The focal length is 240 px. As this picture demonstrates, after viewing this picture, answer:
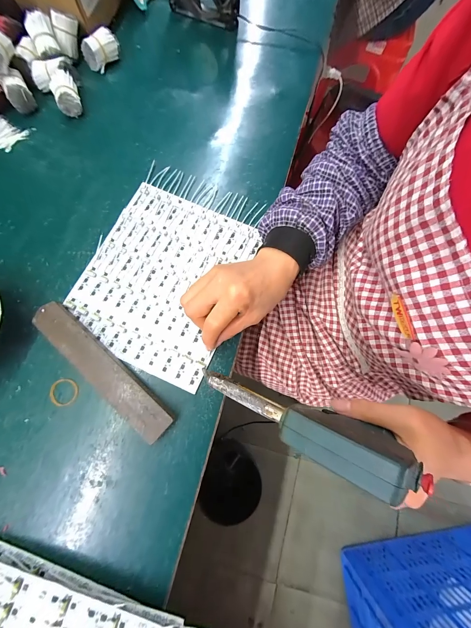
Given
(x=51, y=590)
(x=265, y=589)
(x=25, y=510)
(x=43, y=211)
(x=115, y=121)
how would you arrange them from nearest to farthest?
(x=51, y=590), (x=25, y=510), (x=43, y=211), (x=115, y=121), (x=265, y=589)

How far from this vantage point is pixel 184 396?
276 mm

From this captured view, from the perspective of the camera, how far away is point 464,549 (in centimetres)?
78.7

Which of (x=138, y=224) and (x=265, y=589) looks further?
(x=265, y=589)

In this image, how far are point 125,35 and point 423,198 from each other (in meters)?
0.539

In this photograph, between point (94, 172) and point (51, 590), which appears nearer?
point (51, 590)

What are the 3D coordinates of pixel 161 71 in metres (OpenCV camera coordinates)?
(-0.121, -0.400, 0.390)

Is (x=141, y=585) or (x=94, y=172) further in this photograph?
(x=94, y=172)

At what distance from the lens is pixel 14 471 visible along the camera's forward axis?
24.9 cm

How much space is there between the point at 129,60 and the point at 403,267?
1.695ft

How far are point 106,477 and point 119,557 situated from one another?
0.245 ft

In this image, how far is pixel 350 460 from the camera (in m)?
0.153

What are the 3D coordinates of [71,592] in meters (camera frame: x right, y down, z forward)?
(-0.150, 0.255, 0.216)

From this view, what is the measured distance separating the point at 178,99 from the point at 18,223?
0.305 metres

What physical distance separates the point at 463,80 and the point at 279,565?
4.135 feet

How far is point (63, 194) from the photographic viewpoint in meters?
0.330

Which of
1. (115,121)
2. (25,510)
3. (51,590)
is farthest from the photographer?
(115,121)

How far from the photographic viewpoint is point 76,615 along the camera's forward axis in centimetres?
21.0

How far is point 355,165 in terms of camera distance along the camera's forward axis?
0.936ft

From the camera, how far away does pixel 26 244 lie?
0.310 meters

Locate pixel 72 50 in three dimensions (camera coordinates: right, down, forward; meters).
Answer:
(-0.253, -0.411, 0.368)

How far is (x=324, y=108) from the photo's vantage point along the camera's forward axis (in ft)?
2.141

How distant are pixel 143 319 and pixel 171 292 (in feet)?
0.156
